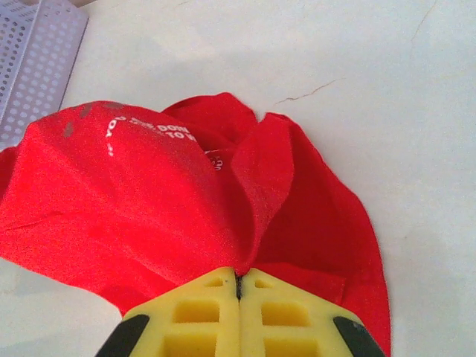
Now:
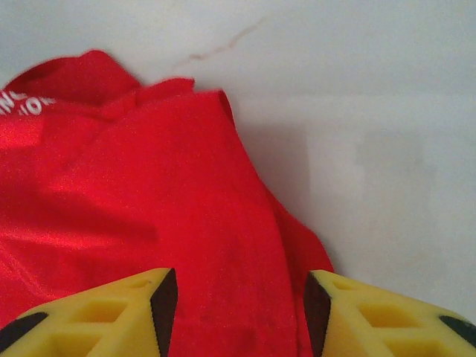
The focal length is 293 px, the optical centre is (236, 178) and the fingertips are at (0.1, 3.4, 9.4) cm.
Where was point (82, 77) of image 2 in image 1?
[215, 109]
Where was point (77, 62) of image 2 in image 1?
[213, 99]
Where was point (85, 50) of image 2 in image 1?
[219, 92]
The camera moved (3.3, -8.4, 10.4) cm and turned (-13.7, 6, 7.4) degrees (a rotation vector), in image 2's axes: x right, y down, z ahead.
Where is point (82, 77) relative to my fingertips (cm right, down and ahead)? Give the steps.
Same point in image 1: (215, 109)
Lens distortion: small
Without the rotation = (215, 109) rotated by (13.7, -6, -7.4) degrees = (166, 33)
Shift in x = 166 - 82 = 84 px
Pixels from centre = 166 - 236 = -70 px
Depth = (focal length · move right - pixels from centre · move ahead) / shift = (293 · 3.3 - (-70) · 10.4) / 84 = (966.9 - (-728)) / 84 = 1694.9 / 84 = 20.2 cm
Right of the camera = (x - centre x) · depth / focal length = (82 - 236) · 20.2 / 293 = -10.6 cm
Down from the camera = (y - centre y) · depth / focal length = (77 - 178) · 20.2 / 293 = -7.0 cm
From the fingertips = (right, down, depth) - fingertips = (-10.6, -7.0, 20.2) - (0.1, 3.4, 9.4) = (-10.7, -10.4, 10.8) cm
Between the fingers? no
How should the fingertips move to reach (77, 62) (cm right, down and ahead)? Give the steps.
Same point in image 1: (213, 99)
Lens distortion: small
Without the rotation = (213, 99) rotated by (13.7, -6, -7.4) degrees = (162, 21)
Shift in x = 162 - 77 = 85 px
Pixels from centre = 162 - 236 = -74 px
Depth = (focal length · move right - pixels from centre · move ahead) / shift = (293 · 3.3 - (-74) · 10.4) / 85 = (966.9 - (-769.6)) / 85 = 1736.5 / 85 = 20.4 cm
Right of the camera = (x - centre x) · depth / focal length = (77 - 236) · 20.4 / 293 = -11.1 cm
Down from the camera = (y - centre y) · depth / focal length = (62 - 178) · 20.4 / 293 = -8.1 cm
From the fingertips = (right, down, depth) - fingertips = (-11.1, -8.1, 20.4) - (0.1, 3.4, 9.4) = (-11.2, -11.5, 11.0) cm
Between the fingers? no
